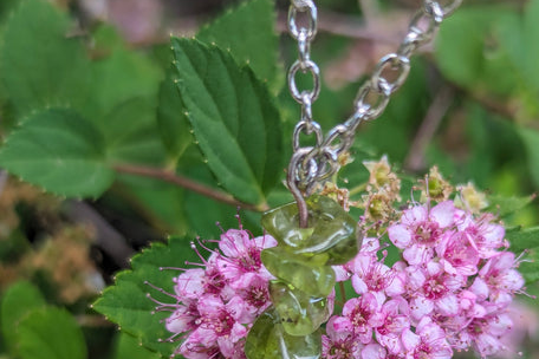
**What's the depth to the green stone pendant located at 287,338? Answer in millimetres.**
about 108 millimetres

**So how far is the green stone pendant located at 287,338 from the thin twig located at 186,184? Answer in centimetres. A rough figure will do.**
about 5 centimetres

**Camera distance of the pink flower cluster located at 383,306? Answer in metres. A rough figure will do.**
about 0.11 metres

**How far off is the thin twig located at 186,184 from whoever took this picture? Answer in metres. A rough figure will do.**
about 0.15 metres

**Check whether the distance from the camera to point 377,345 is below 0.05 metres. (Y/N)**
N

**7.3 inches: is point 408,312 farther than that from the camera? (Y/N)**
N

